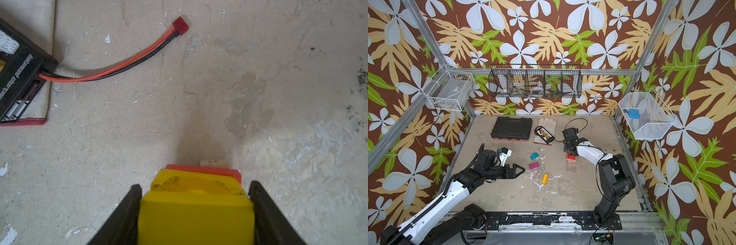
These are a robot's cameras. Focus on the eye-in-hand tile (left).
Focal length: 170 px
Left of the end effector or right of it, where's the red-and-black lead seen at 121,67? Left.
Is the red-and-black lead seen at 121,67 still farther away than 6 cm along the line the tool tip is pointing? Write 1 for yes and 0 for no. 1
